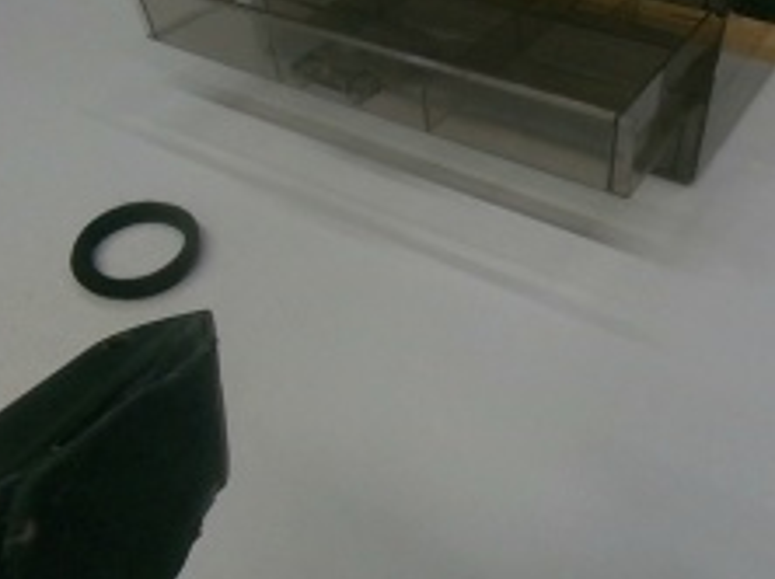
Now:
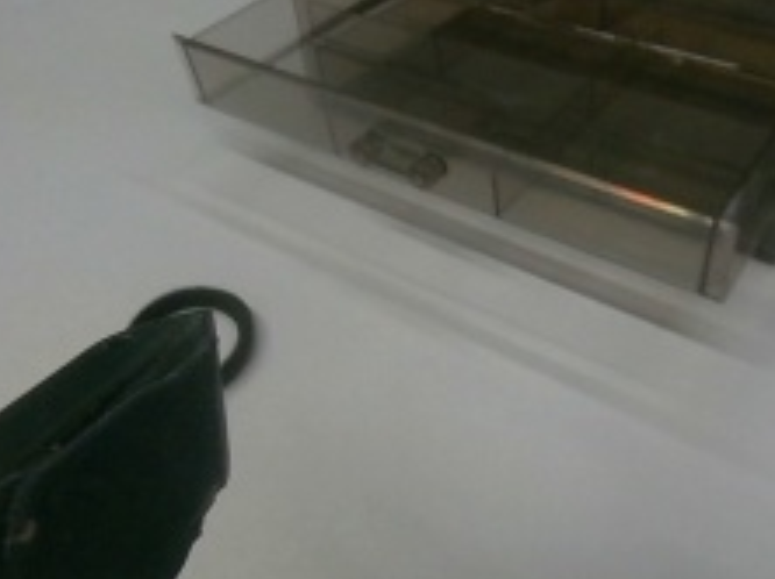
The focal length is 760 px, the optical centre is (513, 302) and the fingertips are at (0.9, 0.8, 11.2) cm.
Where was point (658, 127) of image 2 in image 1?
[574, 52]
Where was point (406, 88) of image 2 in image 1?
[348, 26]
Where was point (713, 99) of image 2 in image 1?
[623, 27]
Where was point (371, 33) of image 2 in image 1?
out of view
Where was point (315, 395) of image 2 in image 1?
[258, 293]
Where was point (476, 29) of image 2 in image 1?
out of view
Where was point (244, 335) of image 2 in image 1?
[190, 243]
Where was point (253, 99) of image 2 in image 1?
[201, 36]
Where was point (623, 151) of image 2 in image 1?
[542, 73]
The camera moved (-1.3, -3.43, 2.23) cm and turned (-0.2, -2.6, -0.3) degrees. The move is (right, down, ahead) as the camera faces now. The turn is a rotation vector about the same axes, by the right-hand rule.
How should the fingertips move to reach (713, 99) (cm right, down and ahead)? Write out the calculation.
In image 1: (623, 27)
Lens distortion: small
Without the rotation = (623, 27) rotated by (0.2, 2.6, 0.3) degrees = (660, 23)
Parallax in y = 23 − 99 = -76 px
Pixels from centre = 23 − 302 = -279 px
Depth = (focal length × move down − pixels from centre × move ahead) ÷ parallax = (760 × (-3.43) − (-279) × 2.23) ÷ (-76) = (-2606.8 − (-622.17)) ÷ (-76) = -1984.63 ÷ (-76) = 26.1 cm
Right of the camera = (x − centre x) × depth ÷ focal length = (713 − 513) × 26.1 ÷ 760 = 6.9 cm
Down from the camera = (y − centre y) × depth ÷ focal length = (99 − 302) × 26.1 ÷ 760 = -7.0 cm
From the fingertips = (right, down, depth) − fingertips = (6.9, -7.0, 26.1) − (0.9, 0.8, 11.2) = (6.0, -7.8, 14.9) cm
Between the fingers? no
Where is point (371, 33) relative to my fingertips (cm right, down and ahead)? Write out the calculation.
In image 1: out of view, so can't triangulate
Depth ≈ 32.4 cm
Right of the camera = (x − centre x) × depth ÷ focal length = (371 − 513) × 32.4 ÷ 760 = -6.1 cm
Down from the camera = (y − centre y) × depth ÷ focal length = (33 − 302) × 32.4 ÷ 760 = -11.5 cm
From the fingertips = (right, down, depth) − fingertips = (-6.1, -11.5, 32.4) − (0.9, 0.8, 11.2) = (-7.0, -12.3, 21.2) cm
Between the fingers? no
